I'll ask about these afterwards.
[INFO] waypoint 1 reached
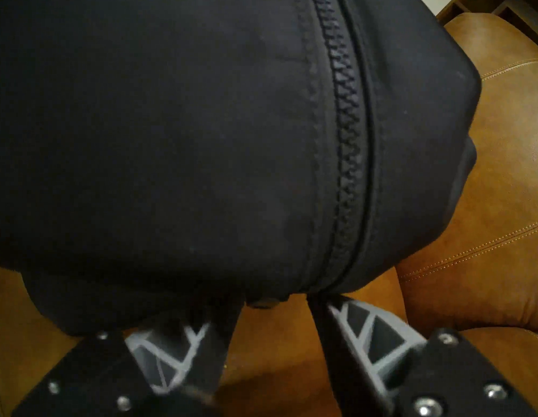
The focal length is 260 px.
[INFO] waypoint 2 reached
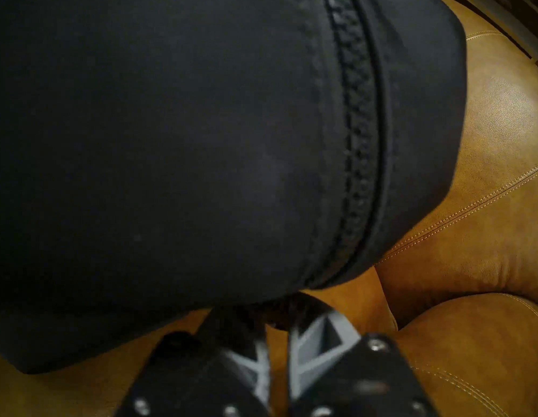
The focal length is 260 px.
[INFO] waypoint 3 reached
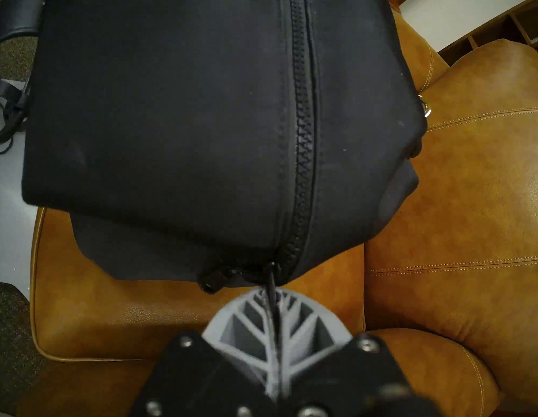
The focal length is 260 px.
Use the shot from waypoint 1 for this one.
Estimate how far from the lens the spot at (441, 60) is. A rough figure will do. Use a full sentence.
The camera is separated from the spot at (441, 60) by 72 millimeters.
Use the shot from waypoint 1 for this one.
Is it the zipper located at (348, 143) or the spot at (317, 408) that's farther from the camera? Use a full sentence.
Of the zipper located at (348, 143) and the spot at (317, 408), the one with the larger depth is the spot at (317, 408).
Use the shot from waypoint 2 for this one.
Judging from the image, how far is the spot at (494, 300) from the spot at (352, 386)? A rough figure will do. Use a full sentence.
The spot at (494, 300) and the spot at (352, 386) sit about 426 millimeters from each other.
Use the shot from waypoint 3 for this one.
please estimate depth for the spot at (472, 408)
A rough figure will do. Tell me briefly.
The spot at (472, 408) sits 325 millimeters from the camera.
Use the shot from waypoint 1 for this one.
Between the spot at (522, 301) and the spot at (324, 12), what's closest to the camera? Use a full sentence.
Between the spot at (522, 301) and the spot at (324, 12), the one that comes first in depth is the spot at (324, 12).
